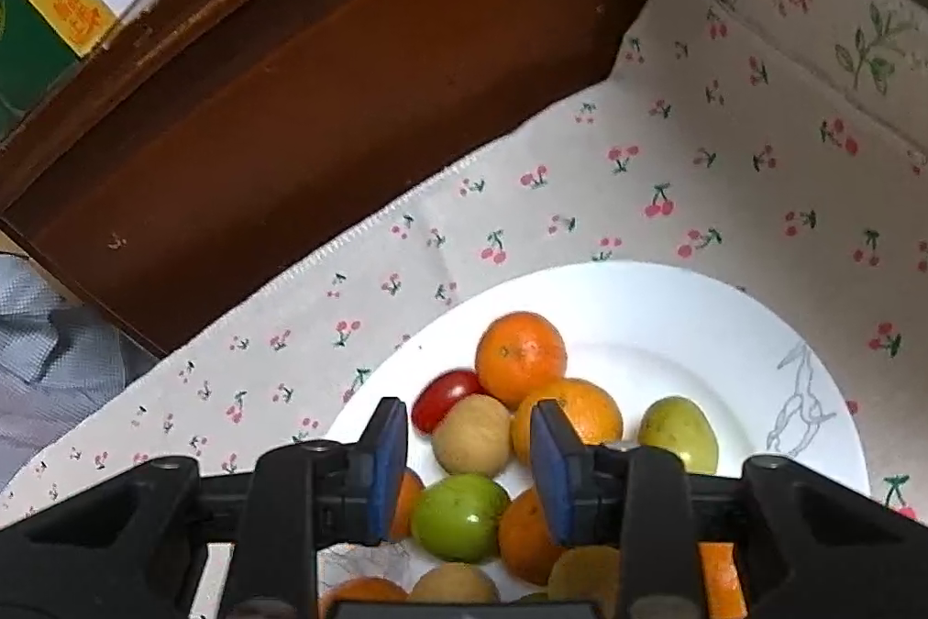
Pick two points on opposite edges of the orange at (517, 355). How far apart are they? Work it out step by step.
True size ≈ 3.1 cm
Edges: (479, 380), (557, 330)
Size in pixels = √((557 - 479)² + (380 - 330)²) = 93 px
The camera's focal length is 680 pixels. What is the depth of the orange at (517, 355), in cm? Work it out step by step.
Depth = focal length × true size / size in pixels = 680 × 3.1 / 93 = 22.7 cm
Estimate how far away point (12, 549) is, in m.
0.058
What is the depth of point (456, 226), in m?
0.325
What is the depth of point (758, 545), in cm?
7.3
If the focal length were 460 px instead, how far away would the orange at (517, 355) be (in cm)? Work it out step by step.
Depth = focal length × true size / size in pixels = 460 × 3.1 / 93 = 15.3 cm
